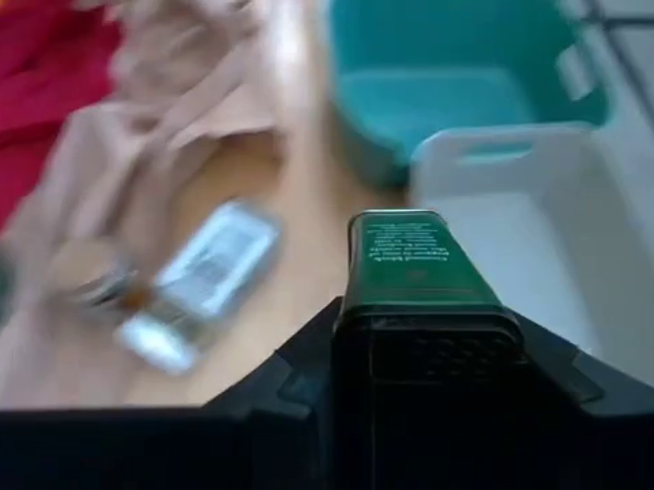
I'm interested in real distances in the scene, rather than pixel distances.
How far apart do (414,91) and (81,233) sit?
0.287 meters

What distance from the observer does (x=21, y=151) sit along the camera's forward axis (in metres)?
0.324

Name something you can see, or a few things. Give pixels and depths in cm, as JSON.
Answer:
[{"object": "teal bin", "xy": [472, 75], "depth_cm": 40.7}, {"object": "white bin", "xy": [526, 218], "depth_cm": 35.2}]

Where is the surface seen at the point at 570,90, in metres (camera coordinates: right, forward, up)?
(0.199, 0.345, 0.126)

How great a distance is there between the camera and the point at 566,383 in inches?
2.43

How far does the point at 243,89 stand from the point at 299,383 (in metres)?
0.303

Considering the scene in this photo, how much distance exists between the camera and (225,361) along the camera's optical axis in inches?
11.37

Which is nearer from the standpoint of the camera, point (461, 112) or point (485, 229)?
point (485, 229)

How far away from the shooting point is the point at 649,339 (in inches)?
10.48

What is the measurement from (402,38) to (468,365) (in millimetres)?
363

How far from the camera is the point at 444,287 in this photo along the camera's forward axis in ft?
0.255

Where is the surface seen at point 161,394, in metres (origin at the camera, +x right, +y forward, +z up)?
(-0.100, 0.278, -0.091)

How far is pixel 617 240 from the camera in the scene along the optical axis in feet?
0.927

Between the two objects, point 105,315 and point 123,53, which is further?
point 123,53

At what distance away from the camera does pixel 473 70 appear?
15.97 inches

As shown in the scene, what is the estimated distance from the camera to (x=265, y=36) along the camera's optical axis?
0.375 m

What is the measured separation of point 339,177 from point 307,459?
1.000 feet

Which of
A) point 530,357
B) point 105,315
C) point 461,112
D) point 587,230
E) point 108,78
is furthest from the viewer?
point 461,112
